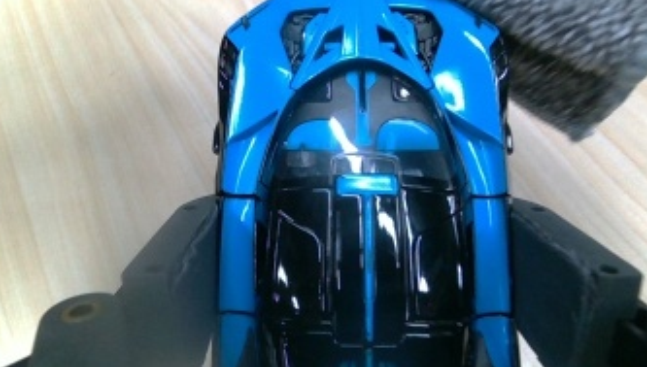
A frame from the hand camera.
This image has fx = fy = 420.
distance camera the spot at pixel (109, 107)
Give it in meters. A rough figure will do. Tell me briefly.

Roughly 0.24m from the viewpoint.

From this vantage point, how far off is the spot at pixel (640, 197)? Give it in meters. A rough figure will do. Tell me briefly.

The camera is 0.19m from the spot at pixel (640, 197).

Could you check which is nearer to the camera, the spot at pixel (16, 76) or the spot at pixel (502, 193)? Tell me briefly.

The spot at pixel (502, 193) sits closer.

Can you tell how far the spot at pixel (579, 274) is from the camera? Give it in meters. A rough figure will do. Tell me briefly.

About 0.06m from the camera.

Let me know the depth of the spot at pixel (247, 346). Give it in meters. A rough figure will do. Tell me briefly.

About 0.08m.

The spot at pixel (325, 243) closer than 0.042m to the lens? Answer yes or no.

No.

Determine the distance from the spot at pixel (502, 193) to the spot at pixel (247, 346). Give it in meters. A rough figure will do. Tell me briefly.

About 0.06m.

